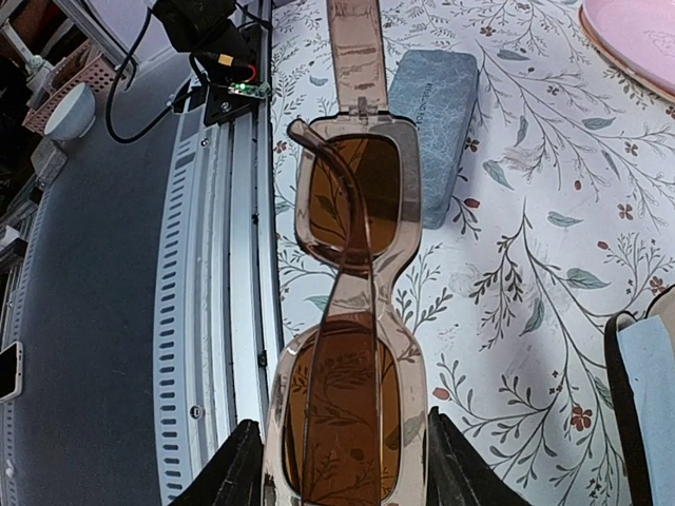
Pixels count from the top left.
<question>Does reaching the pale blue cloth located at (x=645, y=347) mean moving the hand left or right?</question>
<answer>right</answer>
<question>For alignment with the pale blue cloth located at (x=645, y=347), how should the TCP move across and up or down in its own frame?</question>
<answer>right: 0.173 m, then down: 0.025 m</answer>
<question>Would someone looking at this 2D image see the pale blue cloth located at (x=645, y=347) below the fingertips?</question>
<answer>nope</answer>
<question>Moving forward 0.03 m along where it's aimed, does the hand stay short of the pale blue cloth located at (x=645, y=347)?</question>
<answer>yep</answer>
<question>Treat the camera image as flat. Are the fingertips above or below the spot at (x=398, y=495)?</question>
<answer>above</answer>
